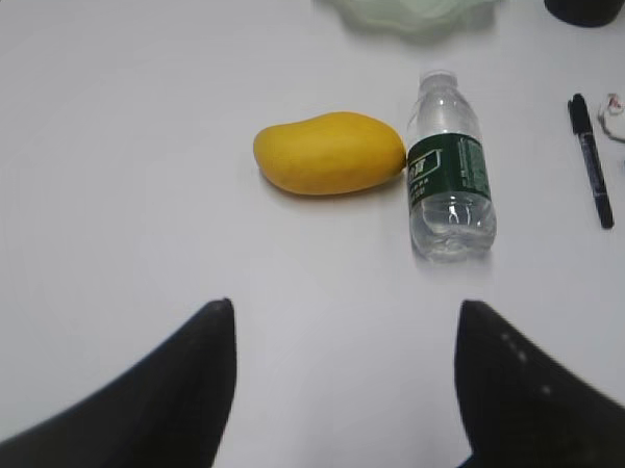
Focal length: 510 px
### Tell me if the gripper is on the right or left side of the bottle at (452, 213) as shown in the photo.
left

### In the picture, would the bottle at (452, 213) be moved right or left to get to the mango at (334, 153)?
left

